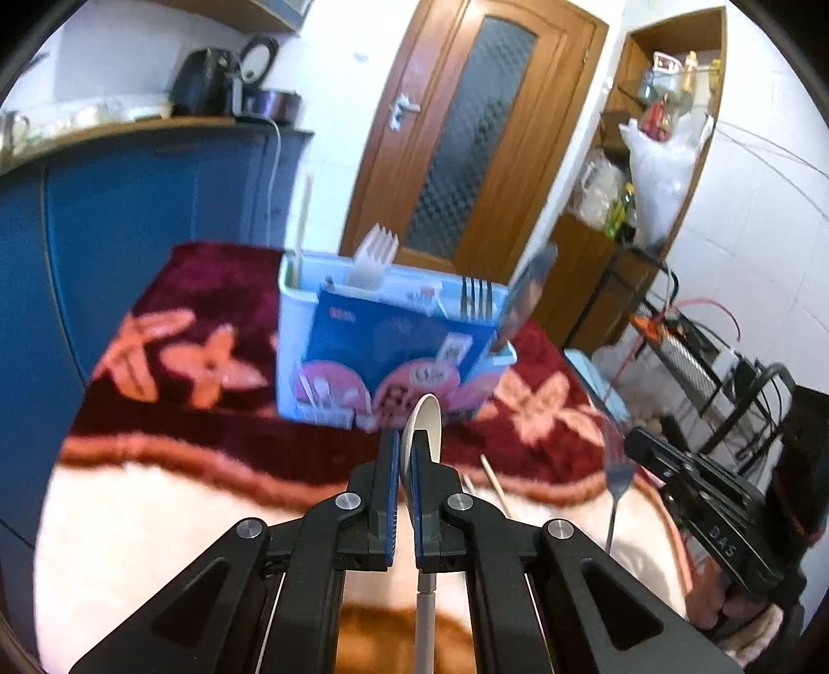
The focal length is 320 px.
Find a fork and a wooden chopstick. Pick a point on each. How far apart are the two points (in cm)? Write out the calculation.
Fork: at (375, 253), depth ≈ 22.9 cm
Wooden chopstick: at (487, 469), depth ≈ 24.6 cm
Difference across the image ≈ 19.1 cm
Depth difference = 24.6 - 22.9 = 1.7 cm
Total distance = sqrt(difference across the image^2 + depth difference^2) = sqrt(19.1^2 + 1.7^2) = 19.2 cm
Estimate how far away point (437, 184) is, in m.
1.300
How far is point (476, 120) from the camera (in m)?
1.105
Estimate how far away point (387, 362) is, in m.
0.206
